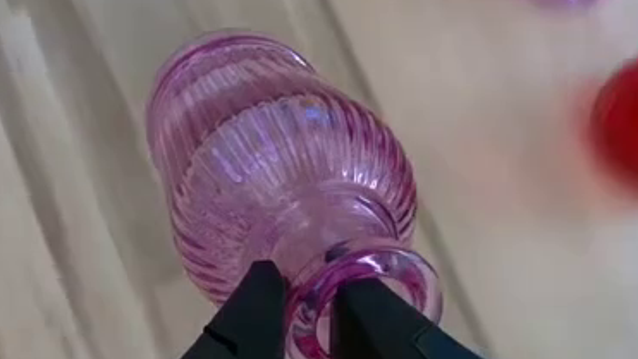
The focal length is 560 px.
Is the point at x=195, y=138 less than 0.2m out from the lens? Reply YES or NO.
YES
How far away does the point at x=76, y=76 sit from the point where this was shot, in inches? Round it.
15in
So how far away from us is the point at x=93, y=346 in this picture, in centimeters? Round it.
36cm
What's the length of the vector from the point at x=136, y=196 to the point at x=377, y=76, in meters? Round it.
0.20m
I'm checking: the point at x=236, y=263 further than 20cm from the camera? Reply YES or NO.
NO
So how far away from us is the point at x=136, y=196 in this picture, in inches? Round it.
15in
